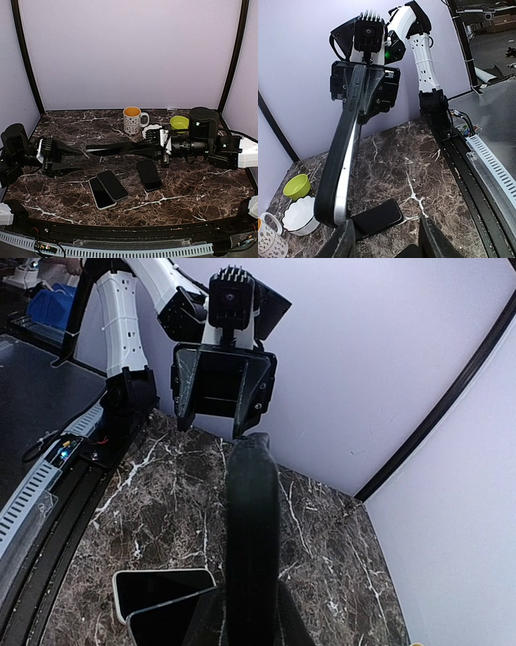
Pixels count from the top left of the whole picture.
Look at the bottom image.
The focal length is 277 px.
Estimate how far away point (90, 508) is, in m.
0.372
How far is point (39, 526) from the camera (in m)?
0.297
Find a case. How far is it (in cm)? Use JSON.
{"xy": [252, 525], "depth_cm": 5.7}
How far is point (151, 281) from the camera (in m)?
0.332
